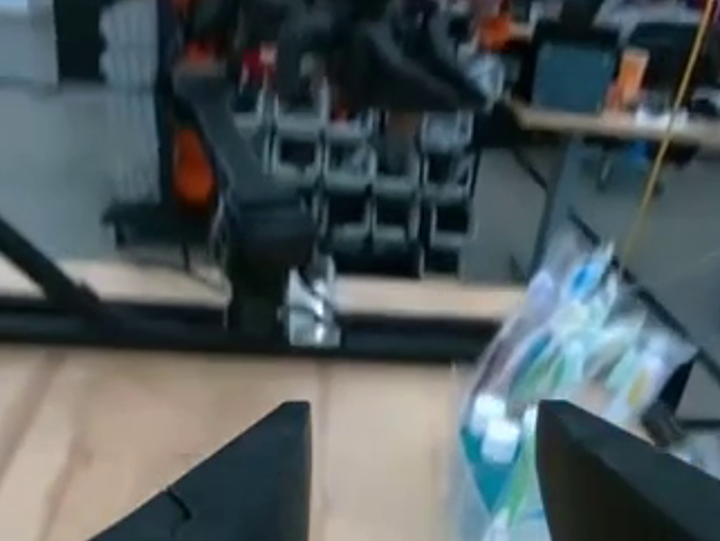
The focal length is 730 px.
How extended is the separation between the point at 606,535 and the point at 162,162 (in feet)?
8.997

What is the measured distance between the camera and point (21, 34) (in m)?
5.042

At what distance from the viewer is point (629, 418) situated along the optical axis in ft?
1.384

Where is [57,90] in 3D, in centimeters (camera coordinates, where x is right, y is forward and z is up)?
(-179.6, 433.1, 105.9)

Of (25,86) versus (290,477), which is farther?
(25,86)

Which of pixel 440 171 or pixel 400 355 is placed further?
pixel 440 171

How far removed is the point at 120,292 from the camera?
2.492 feet

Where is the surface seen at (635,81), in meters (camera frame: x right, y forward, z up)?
(0.879, 2.351, 0.598)

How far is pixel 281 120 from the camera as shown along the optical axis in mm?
2172

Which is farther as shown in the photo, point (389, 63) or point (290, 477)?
point (389, 63)

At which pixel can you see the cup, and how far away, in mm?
(499,459), 477 mm

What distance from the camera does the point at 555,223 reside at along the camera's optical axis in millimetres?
2703

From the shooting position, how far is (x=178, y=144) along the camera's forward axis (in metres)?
2.702

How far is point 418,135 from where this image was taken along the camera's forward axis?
2.241 metres

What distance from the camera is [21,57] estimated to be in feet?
15.262

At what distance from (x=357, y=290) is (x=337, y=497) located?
0.323 meters

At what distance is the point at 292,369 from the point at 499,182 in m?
3.137

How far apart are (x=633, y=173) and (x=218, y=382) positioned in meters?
3.634
